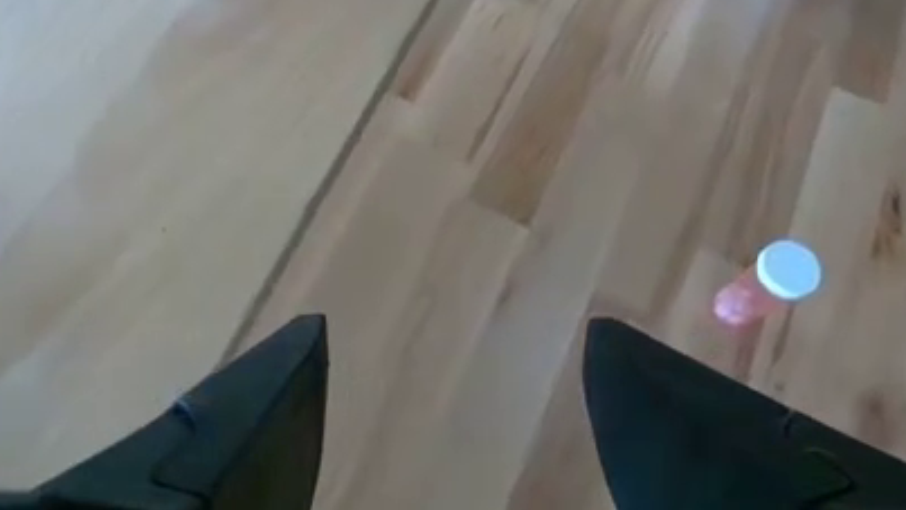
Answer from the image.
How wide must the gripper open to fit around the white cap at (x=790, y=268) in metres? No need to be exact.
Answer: ~0.03 m
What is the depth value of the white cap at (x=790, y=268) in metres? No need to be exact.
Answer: ~0.33 m
